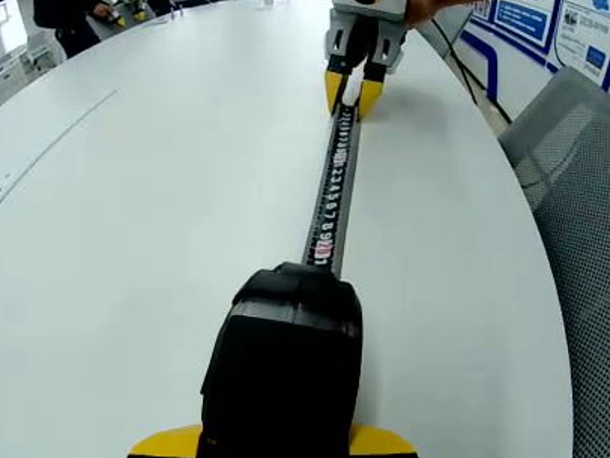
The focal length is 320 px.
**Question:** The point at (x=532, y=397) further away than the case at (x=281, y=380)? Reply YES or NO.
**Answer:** YES

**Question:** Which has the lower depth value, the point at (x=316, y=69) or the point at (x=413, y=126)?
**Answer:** point at (x=413, y=126)

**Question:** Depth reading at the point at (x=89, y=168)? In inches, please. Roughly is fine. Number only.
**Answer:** 11

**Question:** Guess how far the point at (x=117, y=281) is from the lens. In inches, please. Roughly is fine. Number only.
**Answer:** 7

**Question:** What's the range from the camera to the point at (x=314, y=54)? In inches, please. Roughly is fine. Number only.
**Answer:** 21

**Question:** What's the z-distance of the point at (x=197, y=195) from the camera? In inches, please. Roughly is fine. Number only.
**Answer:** 10

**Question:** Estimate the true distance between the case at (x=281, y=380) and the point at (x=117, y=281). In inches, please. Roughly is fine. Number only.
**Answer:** 7

